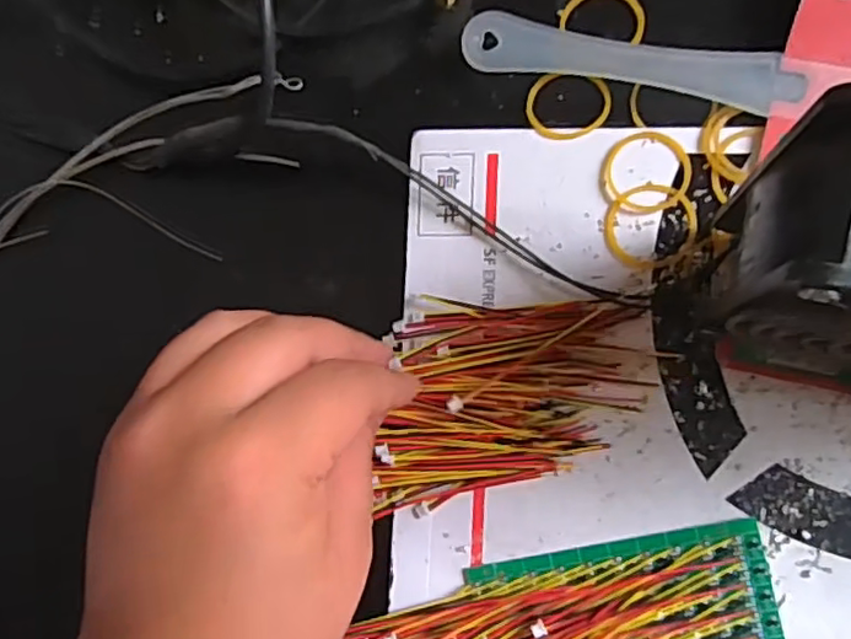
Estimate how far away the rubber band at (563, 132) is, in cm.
27.1
